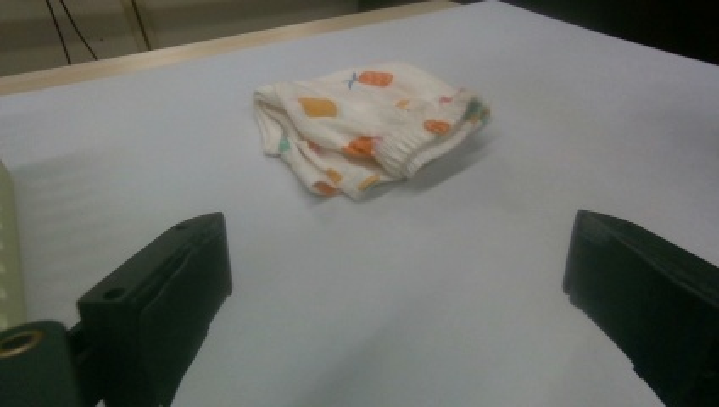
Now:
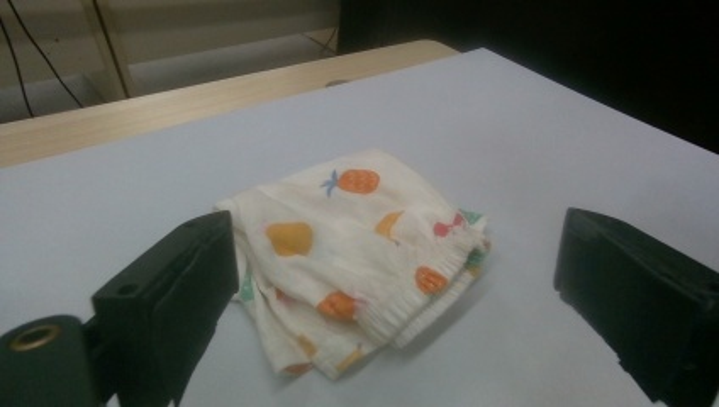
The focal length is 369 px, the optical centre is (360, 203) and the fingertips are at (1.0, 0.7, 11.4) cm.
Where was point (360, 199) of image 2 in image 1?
[377, 90]
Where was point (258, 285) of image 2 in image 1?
[293, 140]
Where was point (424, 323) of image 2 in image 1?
[432, 155]
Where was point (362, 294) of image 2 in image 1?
[378, 134]
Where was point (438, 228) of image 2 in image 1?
[443, 99]
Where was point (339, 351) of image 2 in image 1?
[360, 176]
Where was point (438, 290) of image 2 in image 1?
[443, 132]
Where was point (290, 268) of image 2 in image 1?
[319, 124]
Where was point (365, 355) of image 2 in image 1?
[382, 181]
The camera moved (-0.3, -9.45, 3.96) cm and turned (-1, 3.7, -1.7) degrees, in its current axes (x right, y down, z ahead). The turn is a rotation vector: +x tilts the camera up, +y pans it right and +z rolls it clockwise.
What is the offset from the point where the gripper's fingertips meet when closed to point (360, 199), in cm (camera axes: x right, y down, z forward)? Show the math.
In image 1: (377, 90)
Lens distortion: small
With the camera's turn undone = (377, 90) rotated by (1, -3.7, 1.7) degrees = (357, 83)
Disparity in y = 83 - 199 = -116 px
Pixels from centre = 83 - 203 = -120 px
Depth = (focal length * move down - pixels from centre * move ahead) / disparity = (369 * (-9.45) - (-120) * 3.96) / (-116) = (-3487.05 - (-475.2)) / (-116) = -3011.85 / (-116) = 26.0 cm
Right of the camera = (x - centre x) * depth / focal length = (360 - 360) * 26.0 / 369 = 0.0 cm
Down from the camera = (y - centre y) * depth / focal length = (199 - 203) * 26.0 / 369 = -0.3 cm
Offset = (right, down, depth) - fingertips = (0.0, -0.3, 26.0) - (1.0, 0.7, 11.4) = (-1.0, -1.0, 14.6) cm
Between the fingers? no
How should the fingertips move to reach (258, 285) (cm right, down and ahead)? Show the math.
In image 1: (293, 140)
Lens distortion: small
With the camera's turn undone = (293, 140) rotated by (1, -3.7, 1.7) degrees = (270, 130)
Disparity in y = 130 - 285 = -155 px
Pixels from centre = 130 - 203 = -73 px
Depth = (focal length * move down - pixels from centre * move ahead) / disparity = (369 * (-9.45) - (-73) * 3.96) / (-155) = (-3487.05 - (-289.08)) / (-155) = -3197.97 / (-155) = 20.6 cm
Right of the camera = (x - centre x) * depth / focal length = (258 - 360) * 20.6 / 369 = -5.7 cm
Down from the camera = (y - centre y) * depth / focal length = (285 - 203) * 20.6 / 369 = 4.6 cm
Offset = (right, down, depth) - fingertips = (-5.7, 4.6, 20.6) - (1.0, 0.7, 11.4) = (-6.7, 3.9, 9.2) cm
Between the fingers? no
